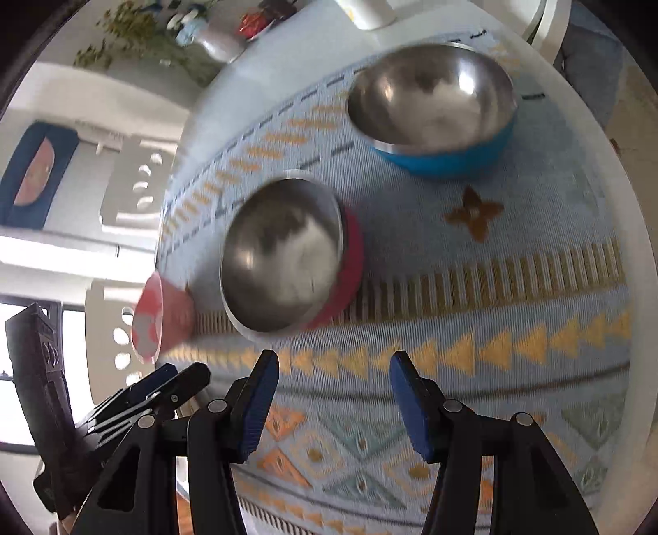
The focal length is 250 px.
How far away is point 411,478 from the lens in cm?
15.8

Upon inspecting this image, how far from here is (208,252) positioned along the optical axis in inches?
13.40

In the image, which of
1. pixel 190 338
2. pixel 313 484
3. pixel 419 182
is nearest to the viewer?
pixel 419 182

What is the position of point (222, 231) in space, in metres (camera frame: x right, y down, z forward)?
(-0.146, -0.078, 0.324)

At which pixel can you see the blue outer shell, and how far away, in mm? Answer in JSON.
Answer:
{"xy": [434, 107], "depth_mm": 158}

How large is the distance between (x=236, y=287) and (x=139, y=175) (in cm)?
73.0

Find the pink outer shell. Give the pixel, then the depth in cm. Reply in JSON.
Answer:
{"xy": [284, 255], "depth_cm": 21.0}

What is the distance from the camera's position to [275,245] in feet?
0.687

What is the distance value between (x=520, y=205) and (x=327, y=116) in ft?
0.715

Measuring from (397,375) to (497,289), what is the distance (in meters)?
0.102

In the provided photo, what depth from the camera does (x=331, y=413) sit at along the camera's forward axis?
0.207 metres

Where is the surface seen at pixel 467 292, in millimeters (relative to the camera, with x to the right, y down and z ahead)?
(95, 4, 156)

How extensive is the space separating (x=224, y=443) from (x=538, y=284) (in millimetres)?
189

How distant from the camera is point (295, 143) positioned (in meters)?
0.262

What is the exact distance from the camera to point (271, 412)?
24.7 cm

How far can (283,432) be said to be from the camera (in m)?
0.237

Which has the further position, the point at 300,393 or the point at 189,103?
the point at 189,103

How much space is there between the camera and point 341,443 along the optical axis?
0.649 ft

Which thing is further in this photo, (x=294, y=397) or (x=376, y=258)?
(x=294, y=397)
